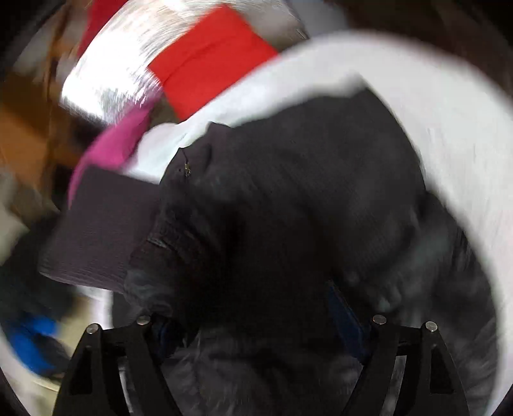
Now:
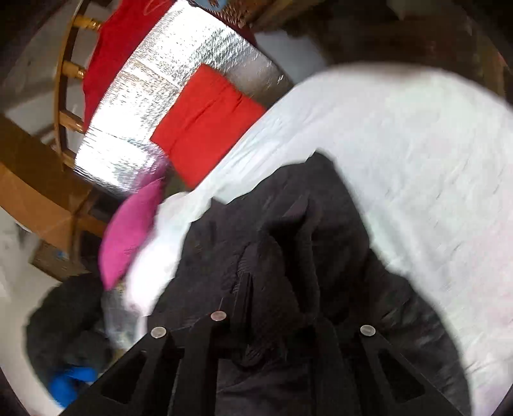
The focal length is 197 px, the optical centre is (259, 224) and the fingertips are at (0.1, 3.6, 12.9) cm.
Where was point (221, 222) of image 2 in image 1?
[220, 146]
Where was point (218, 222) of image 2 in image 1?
[216, 146]
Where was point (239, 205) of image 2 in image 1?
[247, 130]
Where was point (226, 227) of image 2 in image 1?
[227, 150]
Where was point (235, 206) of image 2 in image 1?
[243, 131]
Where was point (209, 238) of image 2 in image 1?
[203, 162]
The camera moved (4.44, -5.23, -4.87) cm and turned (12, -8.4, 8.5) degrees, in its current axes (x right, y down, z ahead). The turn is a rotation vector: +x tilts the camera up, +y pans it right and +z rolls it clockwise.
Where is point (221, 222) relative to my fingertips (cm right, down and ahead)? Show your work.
Match in image 1: (220, 146)
Lens distortion: too large to triangulate
Depth by eye ≈ 35.3 cm
Right of the camera = (x - centre x) · depth / focal length = (221 - 259) · 35.3 / 197 = -6.8 cm
Down from the camera = (y - centre y) · depth / focal length = (222 - 224) · 35.3 / 197 = -0.4 cm
From the fingertips = (right, down, depth) - fingertips = (-6.8, -0.4, 35.3) - (0.1, 3.6, 12.9) = (-6.9, -4.0, 22.4) cm
Would closing now pinch that exact spot? no
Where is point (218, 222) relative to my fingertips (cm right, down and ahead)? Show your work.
Match in image 1: (216, 146)
Lens distortion: too large to triangulate
Depth by eye ≈ 36.1 cm
Right of the camera = (x - centre x) · depth / focal length = (218 - 259) · 36.1 / 197 = -7.5 cm
Down from the camera = (y - centre y) · depth / focal length = (222 - 224) · 36.1 / 197 = -0.4 cm
From the fingertips = (right, down, depth) - fingertips = (-7.5, -0.4, 36.1) - (0.1, 3.6, 12.9) = (-7.6, -4.0, 23.2) cm
Would closing now pinch that exact spot? no
